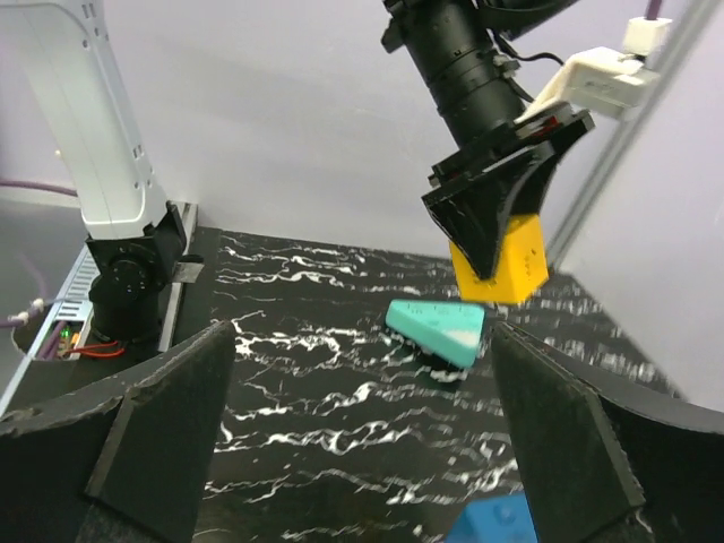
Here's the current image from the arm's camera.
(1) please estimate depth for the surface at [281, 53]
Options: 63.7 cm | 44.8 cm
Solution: 63.7 cm
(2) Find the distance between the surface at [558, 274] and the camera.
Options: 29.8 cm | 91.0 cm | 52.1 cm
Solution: 91.0 cm
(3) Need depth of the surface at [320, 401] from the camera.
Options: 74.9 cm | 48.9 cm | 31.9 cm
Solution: 48.9 cm
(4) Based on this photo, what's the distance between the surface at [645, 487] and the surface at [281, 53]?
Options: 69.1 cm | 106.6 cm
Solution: 69.1 cm
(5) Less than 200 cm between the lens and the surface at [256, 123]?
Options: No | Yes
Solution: Yes
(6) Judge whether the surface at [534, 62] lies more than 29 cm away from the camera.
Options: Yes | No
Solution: Yes
